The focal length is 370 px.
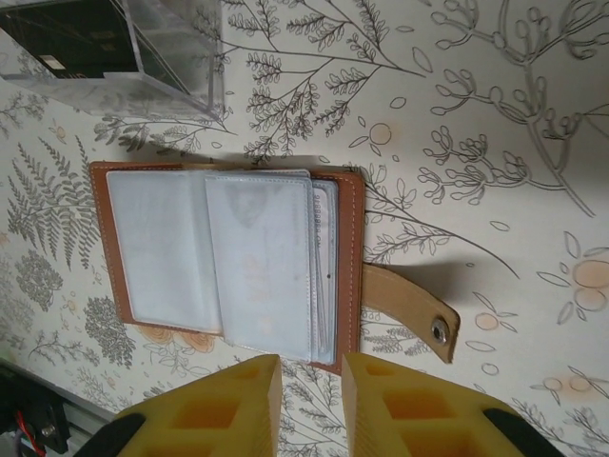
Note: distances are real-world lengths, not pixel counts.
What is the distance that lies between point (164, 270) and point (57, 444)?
31.6 centimetres

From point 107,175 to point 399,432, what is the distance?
0.203m

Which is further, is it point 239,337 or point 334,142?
point 239,337

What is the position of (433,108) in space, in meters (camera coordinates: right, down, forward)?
(0.048, -0.046, 0.141)

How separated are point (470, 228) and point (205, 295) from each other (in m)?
0.143

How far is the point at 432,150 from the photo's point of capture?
0.146 meters

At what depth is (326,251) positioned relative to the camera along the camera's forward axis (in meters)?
0.172

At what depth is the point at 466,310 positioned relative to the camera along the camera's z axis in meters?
0.157

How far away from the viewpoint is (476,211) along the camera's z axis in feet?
0.474

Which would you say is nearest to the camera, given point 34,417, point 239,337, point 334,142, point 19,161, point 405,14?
point 405,14

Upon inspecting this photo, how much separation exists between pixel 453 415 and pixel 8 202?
372mm

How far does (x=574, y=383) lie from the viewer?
145 mm

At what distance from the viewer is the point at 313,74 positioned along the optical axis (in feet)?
0.522

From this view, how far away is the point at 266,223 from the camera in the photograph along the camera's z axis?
0.583 ft

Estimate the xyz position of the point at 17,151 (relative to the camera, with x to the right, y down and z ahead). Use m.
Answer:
(-0.221, -0.058, 0.280)

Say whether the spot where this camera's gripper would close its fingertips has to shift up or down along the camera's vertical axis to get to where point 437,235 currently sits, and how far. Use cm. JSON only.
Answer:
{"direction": "up", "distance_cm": 3.2}

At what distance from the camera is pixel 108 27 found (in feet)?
0.500

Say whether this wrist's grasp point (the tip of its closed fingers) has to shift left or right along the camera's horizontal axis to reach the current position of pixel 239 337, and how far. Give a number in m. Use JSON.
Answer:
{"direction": "left", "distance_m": 0.039}

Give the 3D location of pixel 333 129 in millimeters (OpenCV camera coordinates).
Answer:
(11, -43, 162)

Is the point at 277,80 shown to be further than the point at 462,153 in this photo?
Yes

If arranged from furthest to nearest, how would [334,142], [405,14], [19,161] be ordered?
[19,161], [334,142], [405,14]

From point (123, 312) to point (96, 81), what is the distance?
14.3 centimetres

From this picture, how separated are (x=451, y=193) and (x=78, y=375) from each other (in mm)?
360

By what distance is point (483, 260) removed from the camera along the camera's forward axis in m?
0.148

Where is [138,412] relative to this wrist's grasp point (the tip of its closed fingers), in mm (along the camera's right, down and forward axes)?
(-31, -3, -29)

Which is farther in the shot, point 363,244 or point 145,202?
point 145,202

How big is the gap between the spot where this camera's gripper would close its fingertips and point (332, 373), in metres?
0.116
